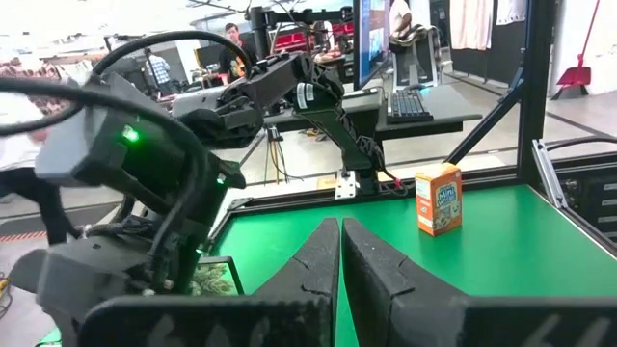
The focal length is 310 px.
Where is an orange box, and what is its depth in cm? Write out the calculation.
Position in the image: (438, 182)
Opposite edges: (438, 168), (438, 234)
Size in pixels = 234 - 168 = 66 px
Actual size ≈ 13.0 cm
Distance = focal length · actual size / size in pixels = 310 · 13.0 / 66 = 61.1 cm
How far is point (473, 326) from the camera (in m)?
0.036
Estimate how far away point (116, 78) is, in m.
0.207
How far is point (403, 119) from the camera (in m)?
1.107
